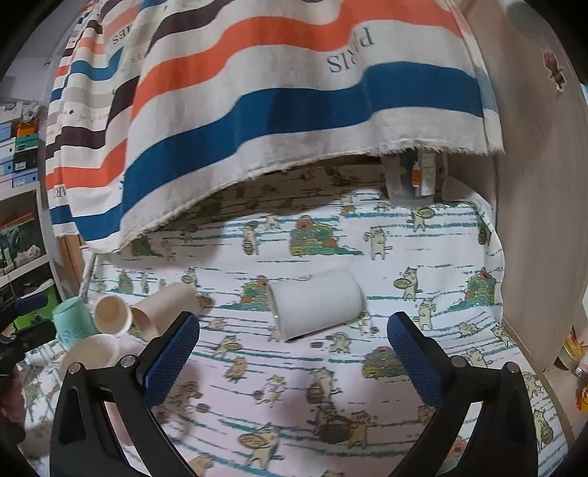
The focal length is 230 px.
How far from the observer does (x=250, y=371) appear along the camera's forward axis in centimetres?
23.5

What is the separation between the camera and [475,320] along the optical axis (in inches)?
9.79

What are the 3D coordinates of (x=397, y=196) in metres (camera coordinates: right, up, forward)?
(0.150, 0.074, 0.299)

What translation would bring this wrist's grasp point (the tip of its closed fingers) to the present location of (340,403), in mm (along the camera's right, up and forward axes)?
(44, -117, 51)

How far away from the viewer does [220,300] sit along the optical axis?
396mm

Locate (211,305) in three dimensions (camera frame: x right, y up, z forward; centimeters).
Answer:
(-15.5, -10.8, 39.3)

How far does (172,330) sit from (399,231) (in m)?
0.305

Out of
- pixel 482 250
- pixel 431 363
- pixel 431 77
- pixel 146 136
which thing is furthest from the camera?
pixel 482 250

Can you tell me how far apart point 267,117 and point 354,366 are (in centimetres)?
31.0

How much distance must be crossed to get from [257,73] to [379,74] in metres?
0.153

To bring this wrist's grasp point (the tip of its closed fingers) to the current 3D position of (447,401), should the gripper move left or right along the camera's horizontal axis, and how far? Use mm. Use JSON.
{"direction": "right", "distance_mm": 45}

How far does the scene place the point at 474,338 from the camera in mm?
215

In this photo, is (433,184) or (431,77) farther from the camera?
(433,184)

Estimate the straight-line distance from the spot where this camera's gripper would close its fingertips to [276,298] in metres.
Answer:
0.130

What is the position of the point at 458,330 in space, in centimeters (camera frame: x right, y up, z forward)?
(24.3, -12.2, 25.2)

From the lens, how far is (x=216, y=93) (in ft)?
0.872

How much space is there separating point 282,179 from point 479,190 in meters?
0.394

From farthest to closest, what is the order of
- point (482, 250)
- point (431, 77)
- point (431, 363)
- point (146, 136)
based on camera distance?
point (482, 250) → point (146, 136) → point (431, 77) → point (431, 363)

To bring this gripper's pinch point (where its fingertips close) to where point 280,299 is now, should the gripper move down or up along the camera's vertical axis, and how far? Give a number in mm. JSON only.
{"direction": "down", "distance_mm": 24}

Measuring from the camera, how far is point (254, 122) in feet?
0.798

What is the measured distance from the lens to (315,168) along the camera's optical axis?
1.494ft

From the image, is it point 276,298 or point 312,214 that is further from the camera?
point 312,214

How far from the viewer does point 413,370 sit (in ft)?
0.238

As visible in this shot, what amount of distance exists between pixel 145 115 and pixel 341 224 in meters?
0.343

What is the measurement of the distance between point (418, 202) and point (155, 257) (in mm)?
511

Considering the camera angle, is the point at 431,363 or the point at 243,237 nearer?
the point at 431,363

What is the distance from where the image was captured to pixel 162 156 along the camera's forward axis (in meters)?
0.259
